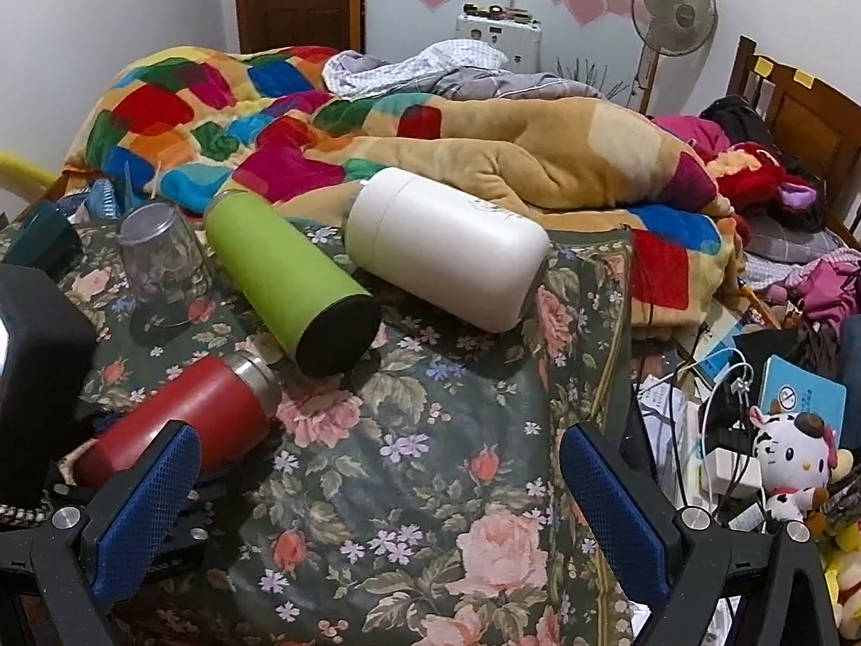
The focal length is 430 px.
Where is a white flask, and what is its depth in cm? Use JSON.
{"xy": [472, 257], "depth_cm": 26.2}
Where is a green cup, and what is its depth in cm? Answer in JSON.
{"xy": [310, 303], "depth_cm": 24.9}
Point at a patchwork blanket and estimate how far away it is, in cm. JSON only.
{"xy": [190, 125], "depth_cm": 73.2}
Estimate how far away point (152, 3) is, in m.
1.56
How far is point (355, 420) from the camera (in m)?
0.27
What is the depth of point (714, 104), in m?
0.93
